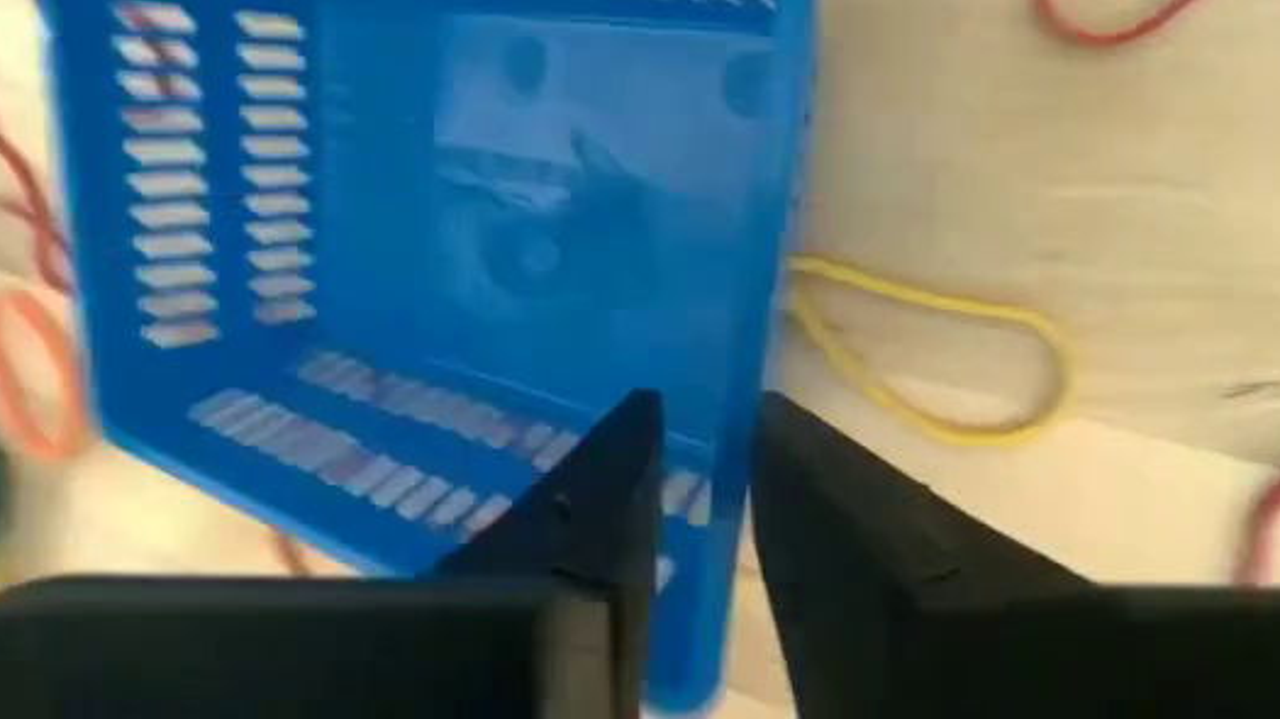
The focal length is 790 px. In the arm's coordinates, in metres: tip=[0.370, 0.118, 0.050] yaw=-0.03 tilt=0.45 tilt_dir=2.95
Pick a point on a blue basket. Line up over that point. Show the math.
Blue basket: at (435, 88)
Where the gripper would land: (818, 303)
Offset right in the picture: about -0.089 m
Offset up in the picture: about 0.040 m
Picture right, in the arm's axes = (cos(yaw), sin(yaw)) = (cos(-0.03), sin(-0.03)) = (1.000, -0.030)
Picture up, in the arm's axes = (-sin(yaw), cos(yaw)) = (0.030, 1.000)
Move = offset right * picture right + offset up * picture up = -0.089 * (1.000, -0.030) + 0.040 * (0.030, 1.000) = (-0.088, 0.043) m
Target = tip + move = (0.370, 0.118) + (-0.088, 0.043) = (0.282, 0.161) m
Distance to move = sqrt((-0.088)^2 + 0.043^2) = 0.098 m
Lined up to begin with (within 0.02 m)? 0.098 >= 0.02, so no
